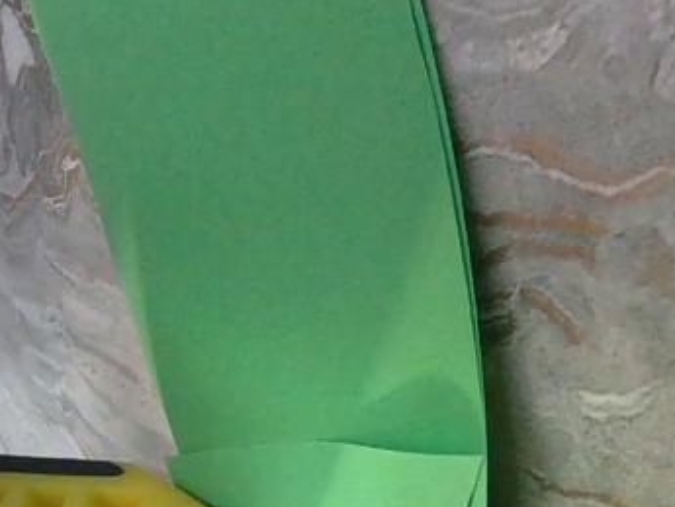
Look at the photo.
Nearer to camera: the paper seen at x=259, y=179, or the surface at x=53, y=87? The paper seen at x=259, y=179, by the look of it.
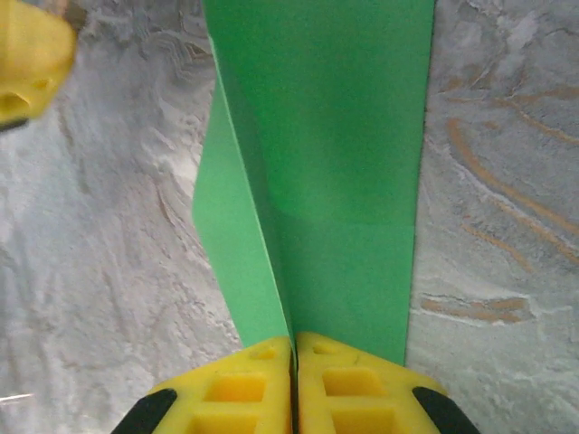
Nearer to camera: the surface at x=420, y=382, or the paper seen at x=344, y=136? The surface at x=420, y=382, by the look of it.
